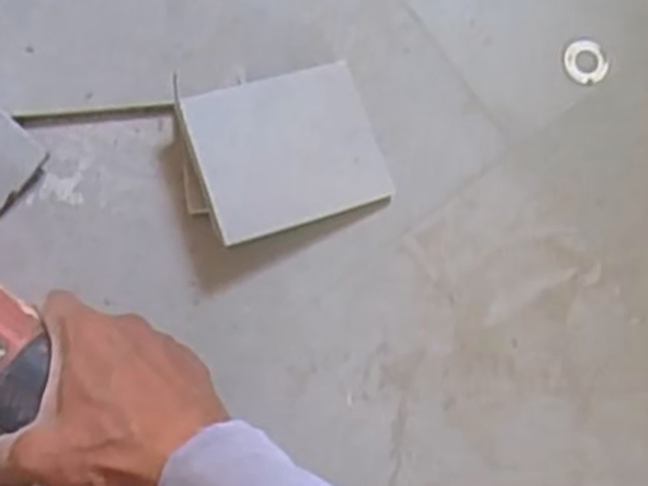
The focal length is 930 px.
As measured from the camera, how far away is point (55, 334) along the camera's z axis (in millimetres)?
431

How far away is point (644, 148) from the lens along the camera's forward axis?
2.073ft

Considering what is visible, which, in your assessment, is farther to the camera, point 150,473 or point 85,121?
point 85,121

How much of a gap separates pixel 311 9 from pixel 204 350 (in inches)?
9.13

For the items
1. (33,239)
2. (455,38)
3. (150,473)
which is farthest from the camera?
(455,38)

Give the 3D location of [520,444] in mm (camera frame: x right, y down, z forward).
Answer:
(125, 129, 604)

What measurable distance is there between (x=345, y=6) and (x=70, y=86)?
0.186 m

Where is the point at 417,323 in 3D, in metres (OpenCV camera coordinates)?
(0.060, 0.052, 0.603)

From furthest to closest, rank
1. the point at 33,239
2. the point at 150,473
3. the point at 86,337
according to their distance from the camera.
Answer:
1. the point at 33,239
2. the point at 86,337
3. the point at 150,473

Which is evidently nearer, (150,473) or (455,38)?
(150,473)

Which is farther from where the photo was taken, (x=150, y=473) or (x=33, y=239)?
(x=33, y=239)

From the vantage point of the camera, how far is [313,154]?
0.585 metres

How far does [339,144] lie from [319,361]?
138 mm

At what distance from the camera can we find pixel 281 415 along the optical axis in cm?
57.9

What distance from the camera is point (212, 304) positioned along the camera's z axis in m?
0.579

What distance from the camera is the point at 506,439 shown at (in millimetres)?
603

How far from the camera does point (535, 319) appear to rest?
2.006 ft

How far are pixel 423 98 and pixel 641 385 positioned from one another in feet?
0.771

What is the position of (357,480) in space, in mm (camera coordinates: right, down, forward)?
(20, 148, 582)

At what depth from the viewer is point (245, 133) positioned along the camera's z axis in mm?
568

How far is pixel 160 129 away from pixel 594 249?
292 millimetres

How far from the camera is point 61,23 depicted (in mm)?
574

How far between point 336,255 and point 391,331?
60 mm
